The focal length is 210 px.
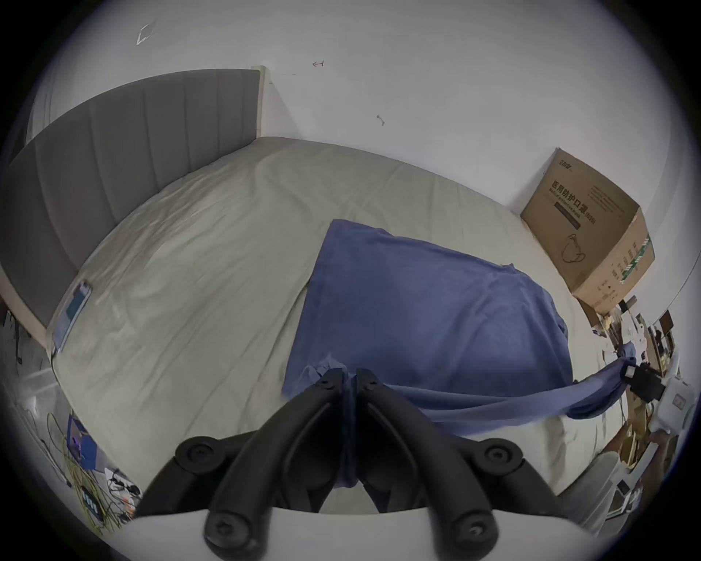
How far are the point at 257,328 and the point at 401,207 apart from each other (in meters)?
0.447

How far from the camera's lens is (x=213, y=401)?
0.165m

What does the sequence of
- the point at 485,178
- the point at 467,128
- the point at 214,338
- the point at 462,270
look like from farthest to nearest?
the point at 485,178
the point at 467,128
the point at 462,270
the point at 214,338

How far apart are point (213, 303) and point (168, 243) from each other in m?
0.189

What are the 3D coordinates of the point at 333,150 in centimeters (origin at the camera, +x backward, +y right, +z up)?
(-76.2, -7.1, 55.0)

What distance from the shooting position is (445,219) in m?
0.530

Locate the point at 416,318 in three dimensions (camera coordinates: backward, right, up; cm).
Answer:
(-29.2, 9.6, -5.4)

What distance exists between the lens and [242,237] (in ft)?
1.080

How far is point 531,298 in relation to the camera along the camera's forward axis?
15.65 inches

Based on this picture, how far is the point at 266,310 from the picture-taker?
9.94 inches

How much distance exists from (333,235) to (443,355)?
270mm

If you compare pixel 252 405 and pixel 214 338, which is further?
pixel 214 338

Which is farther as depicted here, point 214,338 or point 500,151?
point 500,151

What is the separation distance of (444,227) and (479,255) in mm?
116

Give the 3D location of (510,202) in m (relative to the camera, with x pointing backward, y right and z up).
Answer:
(-0.894, 0.902, 0.444)

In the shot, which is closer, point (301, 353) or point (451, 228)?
point (301, 353)

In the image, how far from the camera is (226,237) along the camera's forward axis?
0.321m

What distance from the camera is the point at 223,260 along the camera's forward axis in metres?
0.288

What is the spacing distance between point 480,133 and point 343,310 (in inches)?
41.13

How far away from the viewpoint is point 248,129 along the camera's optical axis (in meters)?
0.703

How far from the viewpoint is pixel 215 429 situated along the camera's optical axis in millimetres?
148

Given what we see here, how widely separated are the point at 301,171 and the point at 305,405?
62.2cm

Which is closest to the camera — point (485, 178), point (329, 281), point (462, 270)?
point (329, 281)
